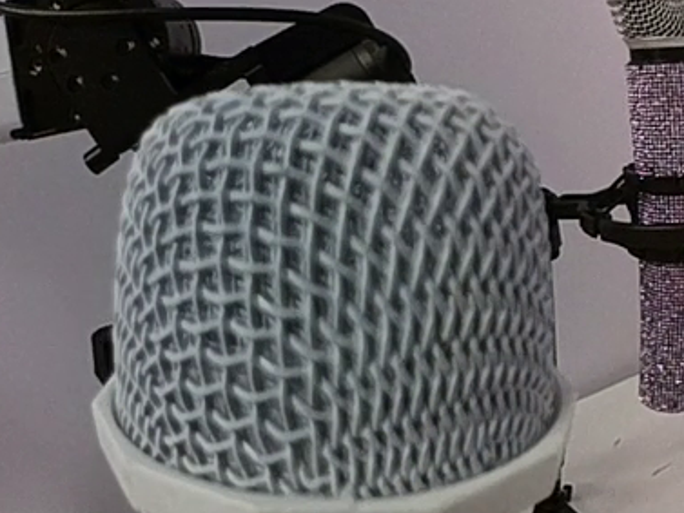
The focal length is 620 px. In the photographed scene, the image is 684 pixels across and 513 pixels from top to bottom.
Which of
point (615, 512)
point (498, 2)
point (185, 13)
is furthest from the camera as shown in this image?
point (498, 2)

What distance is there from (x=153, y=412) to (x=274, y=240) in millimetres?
20

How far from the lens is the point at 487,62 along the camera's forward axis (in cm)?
55.4

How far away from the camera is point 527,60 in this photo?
1.852 ft

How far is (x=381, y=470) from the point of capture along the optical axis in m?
0.049

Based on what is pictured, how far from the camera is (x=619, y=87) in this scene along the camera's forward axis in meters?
0.602

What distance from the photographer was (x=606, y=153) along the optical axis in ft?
2.021

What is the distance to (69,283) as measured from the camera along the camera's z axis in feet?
1.645

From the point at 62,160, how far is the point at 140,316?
0.478 metres

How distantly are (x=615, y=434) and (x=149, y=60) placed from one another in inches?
22.95

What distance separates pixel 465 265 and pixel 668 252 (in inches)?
10.32

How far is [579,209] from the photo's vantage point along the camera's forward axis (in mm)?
308

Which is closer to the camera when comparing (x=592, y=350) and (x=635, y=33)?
(x=635, y=33)

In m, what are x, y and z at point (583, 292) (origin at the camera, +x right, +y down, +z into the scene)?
(0.264, 0.038, 0.649)

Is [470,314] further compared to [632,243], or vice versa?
[632,243]

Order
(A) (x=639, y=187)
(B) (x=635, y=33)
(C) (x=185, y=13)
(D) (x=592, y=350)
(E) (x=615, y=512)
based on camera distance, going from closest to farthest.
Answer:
(C) (x=185, y=13) < (B) (x=635, y=33) < (A) (x=639, y=187) < (E) (x=615, y=512) < (D) (x=592, y=350)

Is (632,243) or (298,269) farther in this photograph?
(632,243)

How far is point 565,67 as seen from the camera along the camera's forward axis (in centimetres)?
57.8

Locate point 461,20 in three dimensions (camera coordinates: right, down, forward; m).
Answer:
(0.109, -0.216, 0.537)

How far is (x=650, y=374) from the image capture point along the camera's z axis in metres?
0.302

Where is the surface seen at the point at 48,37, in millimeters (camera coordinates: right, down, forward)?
(-111, -84, 209)

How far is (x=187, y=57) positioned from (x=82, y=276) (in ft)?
1.081

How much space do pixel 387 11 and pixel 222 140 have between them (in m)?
0.512
